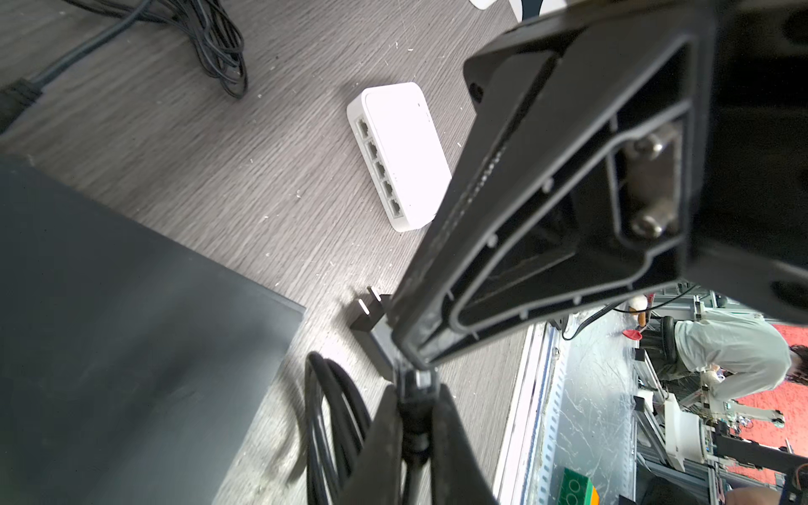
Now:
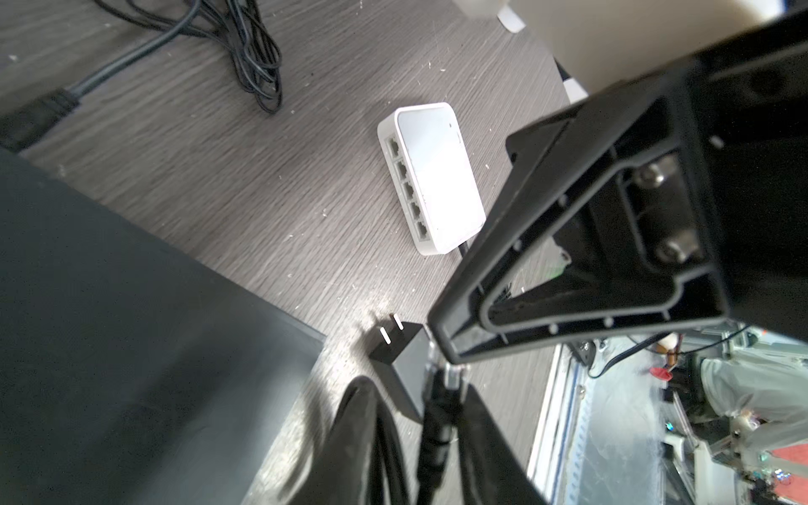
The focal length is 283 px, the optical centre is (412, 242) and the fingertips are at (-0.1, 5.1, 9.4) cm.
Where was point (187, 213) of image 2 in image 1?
[161, 198]
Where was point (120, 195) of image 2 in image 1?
[92, 182]
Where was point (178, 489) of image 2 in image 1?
[172, 448]
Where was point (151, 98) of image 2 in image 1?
[114, 86]
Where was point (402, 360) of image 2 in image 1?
[380, 327]
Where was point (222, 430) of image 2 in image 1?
[210, 395]
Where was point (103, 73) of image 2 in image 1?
[63, 62]
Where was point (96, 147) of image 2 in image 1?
[63, 136]
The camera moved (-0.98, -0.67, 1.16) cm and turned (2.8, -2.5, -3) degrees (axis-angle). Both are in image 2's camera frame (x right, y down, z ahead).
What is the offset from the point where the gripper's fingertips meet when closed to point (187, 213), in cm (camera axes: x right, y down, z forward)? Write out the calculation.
Match in image 1: (161, 198)
Lens distortion: small, but non-square pixels can throw off triangulation
Depth ≈ 13.3 cm
Right of the camera = (x - centre x) × depth / focal length = (187 - 412) × 13.3 / 283 = -10.6 cm
Down from the camera = (y - centre y) × depth / focal length = (213 - 242) × 13.3 / 283 = -1.4 cm
Offset = (right, down, depth) - fingertips = (-10.6, -1.4, 13.3) - (-0.1, 5.1, 9.4) = (-10.5, -6.5, 3.9) cm
Between the fingers? no
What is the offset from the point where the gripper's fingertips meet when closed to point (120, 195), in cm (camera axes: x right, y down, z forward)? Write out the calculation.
Match in image 1: (92, 182)
Lens distortion: small, but non-square pixels can throw off triangulation
Depth ≈ 11.9 cm
Right of the camera ≈ -12.4 cm
Down from the camera ≈ -1.8 cm
Offset = (right, down, depth) - fingertips = (-12.4, -1.8, 11.9) - (-0.1, 5.1, 9.4) = (-12.3, -6.9, 2.5) cm
Between the fingers? no
